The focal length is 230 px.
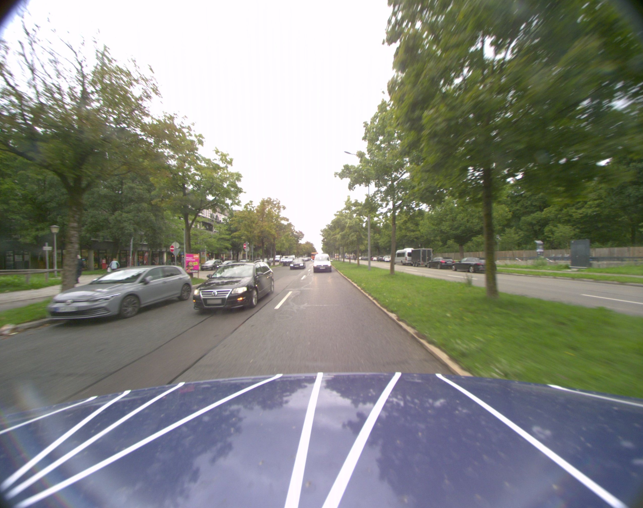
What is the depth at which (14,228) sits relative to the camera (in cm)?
2518

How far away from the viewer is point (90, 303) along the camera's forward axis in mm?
5832

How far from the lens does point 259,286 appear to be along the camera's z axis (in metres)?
7.89

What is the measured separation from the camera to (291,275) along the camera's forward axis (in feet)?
69.2

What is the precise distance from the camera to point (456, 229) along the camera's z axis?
33833 mm

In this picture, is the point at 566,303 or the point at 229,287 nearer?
the point at 229,287

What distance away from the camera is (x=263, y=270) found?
9389 mm

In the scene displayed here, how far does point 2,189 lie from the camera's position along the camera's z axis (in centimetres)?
2072

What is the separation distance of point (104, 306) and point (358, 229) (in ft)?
65.6

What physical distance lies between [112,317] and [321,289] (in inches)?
309

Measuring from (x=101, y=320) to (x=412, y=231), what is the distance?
51572 millimetres

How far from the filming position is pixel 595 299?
312 inches

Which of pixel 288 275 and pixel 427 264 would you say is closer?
pixel 288 275

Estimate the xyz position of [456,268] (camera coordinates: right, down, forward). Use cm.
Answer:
(1355, 145, 2332)

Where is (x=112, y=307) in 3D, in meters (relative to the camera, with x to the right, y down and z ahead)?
(-5.55, 1.42, 6.05)

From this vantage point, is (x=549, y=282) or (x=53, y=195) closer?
(x=549, y=282)

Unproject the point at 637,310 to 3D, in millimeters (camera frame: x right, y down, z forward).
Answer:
(8842, 1588, 6495)

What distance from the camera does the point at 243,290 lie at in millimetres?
6792

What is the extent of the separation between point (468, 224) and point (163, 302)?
3544cm

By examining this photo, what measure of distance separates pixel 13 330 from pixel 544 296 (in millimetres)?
16065

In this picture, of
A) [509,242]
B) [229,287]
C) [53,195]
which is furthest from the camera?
[509,242]

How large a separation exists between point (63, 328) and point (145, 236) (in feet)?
102

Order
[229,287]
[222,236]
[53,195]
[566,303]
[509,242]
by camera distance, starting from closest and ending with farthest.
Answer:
[229,287], [566,303], [53,195], [509,242], [222,236]
